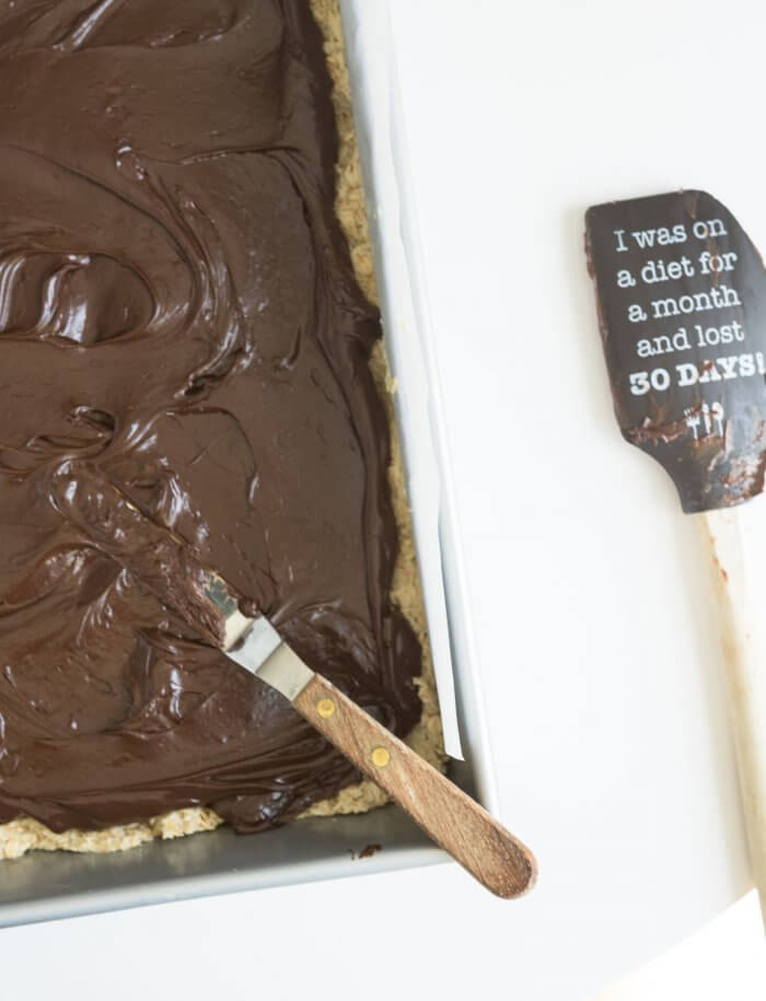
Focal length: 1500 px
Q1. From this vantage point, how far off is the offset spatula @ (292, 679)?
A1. The offset spatula @ (292, 679) sits about 511 mm away.

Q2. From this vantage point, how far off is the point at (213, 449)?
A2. The point at (213, 449) sits about 534 mm away.

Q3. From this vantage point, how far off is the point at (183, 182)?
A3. The point at (183, 182) sits about 534 mm away.

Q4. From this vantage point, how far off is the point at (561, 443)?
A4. The point at (561, 443) sits about 607 mm away.

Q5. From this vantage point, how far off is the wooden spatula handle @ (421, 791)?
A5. The wooden spatula handle @ (421, 791) sits about 494 mm away.

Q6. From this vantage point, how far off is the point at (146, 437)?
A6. The point at (146, 437) sits about 532 mm away.

